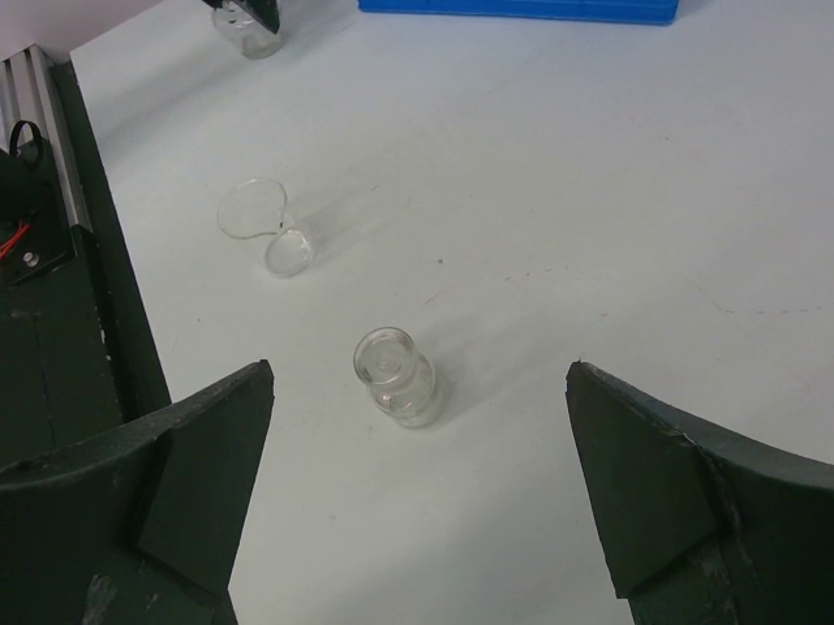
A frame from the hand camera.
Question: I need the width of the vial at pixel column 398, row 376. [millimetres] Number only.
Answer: 40

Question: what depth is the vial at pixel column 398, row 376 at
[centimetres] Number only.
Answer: 29.2

